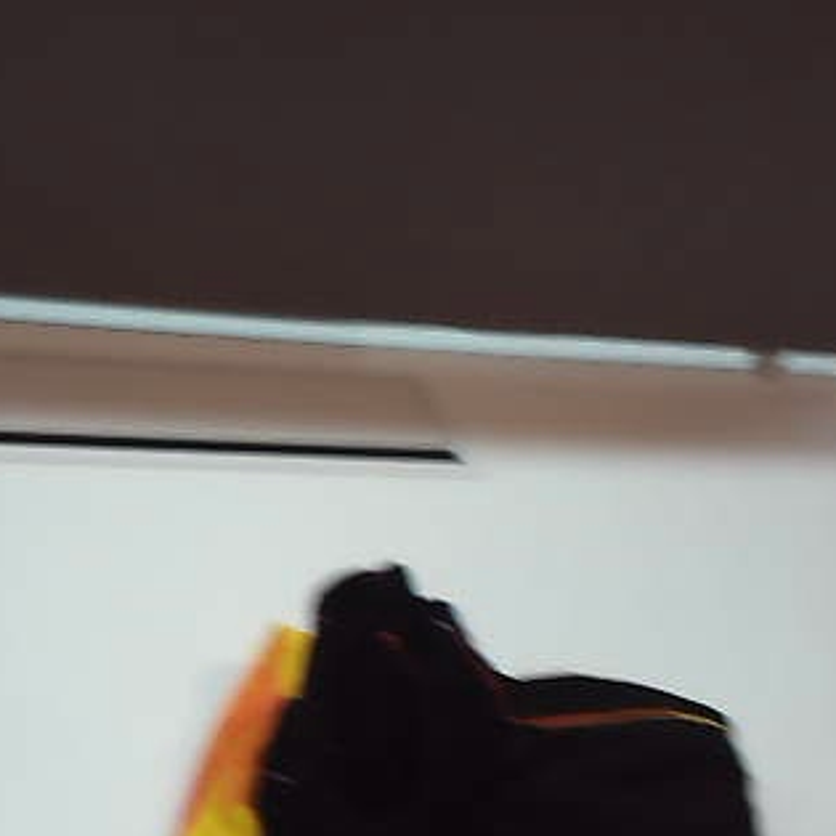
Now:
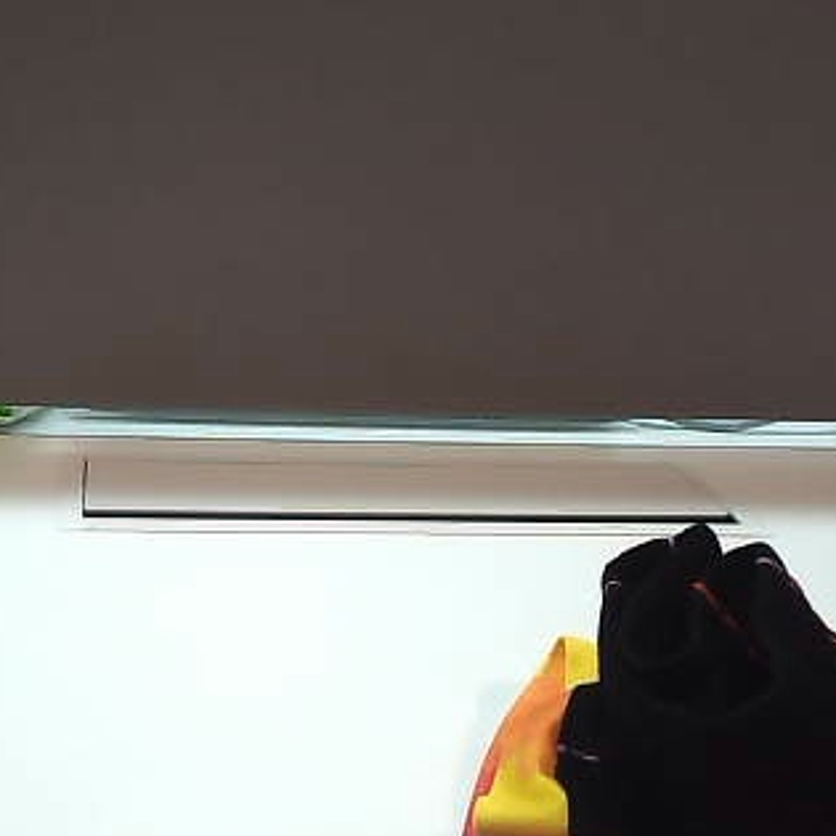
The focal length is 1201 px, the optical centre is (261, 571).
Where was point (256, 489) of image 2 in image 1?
[6, 396]
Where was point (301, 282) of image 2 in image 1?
[59, 176]
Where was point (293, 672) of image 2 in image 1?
[31, 651]
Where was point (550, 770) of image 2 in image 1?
[254, 799]
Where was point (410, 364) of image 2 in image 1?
[169, 263]
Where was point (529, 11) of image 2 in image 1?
out of view
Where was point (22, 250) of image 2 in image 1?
out of view
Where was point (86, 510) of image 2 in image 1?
out of view
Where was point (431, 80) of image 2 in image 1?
out of view
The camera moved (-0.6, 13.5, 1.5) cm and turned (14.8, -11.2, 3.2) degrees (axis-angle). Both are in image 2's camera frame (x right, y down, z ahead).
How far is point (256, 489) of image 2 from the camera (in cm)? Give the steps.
Same point in image 1: (6, 396)
Lens distortion: small
With the camera's turn undone = (6, 396) rotated by (-14.8, 11.2, -3.2) degrees = (246, 717)
Disparity in y = 717 - 489 = 228 px
Pixels from centre = 717 - 571 = 146 px
Depth = (focal length * move down - pixels from centre * move ahead) / disparity = (1201 * 13.5 - 146 * 1.5) / 228 = (16213.5 - 219) / 228 = 15994.5 / 228 = 70.2 cm
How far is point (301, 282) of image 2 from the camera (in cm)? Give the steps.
Same point in image 1: (59, 176)
Lens distortion: small
With the camera's turn undone = (59, 176) rotated by (-14.8, 11.2, -3.2) degrees = (289, 508)
Disparity in y = 508 - 282 = 226 px
Pixels from centre = 508 - 571 = -63 px
Depth = (focal length * move down - pixels from centre * move ahead) / disparity = (1201 * 13.5 - (-63) * 1.5) / 226 = (16213.5 - (-94.5)) / 226 = 16308 / 226 = 72.2 cm
